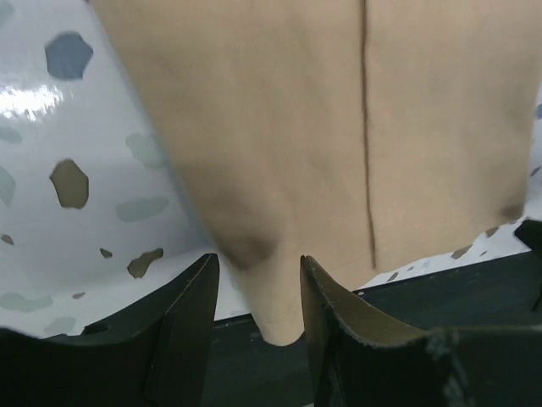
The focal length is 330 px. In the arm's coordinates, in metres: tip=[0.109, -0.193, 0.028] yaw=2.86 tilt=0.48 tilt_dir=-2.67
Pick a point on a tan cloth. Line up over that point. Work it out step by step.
Tan cloth: pixel (272, 97)
Where the gripper would land: (248, 243)
Error right in the picture: about 0.013 m
Error up in the picture: about 0.066 m
Picture right, in the arm's axes = (cos(yaw), sin(yaw)) = (cos(2.86), sin(2.86)) = (-0.961, 0.278)
Picture up, in the arm's axes = (-sin(yaw), cos(yaw)) = (-0.278, -0.961)
Move = error right * picture right + error up * picture up = 0.013 * (-0.961, 0.278) + 0.066 * (-0.278, -0.961) = (-0.031, -0.060) m
Goal = tip + move = (0.109, -0.193) + (-0.031, -0.060) = (0.078, -0.253) m
Distance to move = sqrt((-0.031)^2 + (-0.060)^2) = 0.068 m
Lined up before the move (within 0.02 m)? 0.068 >= 0.02, so no
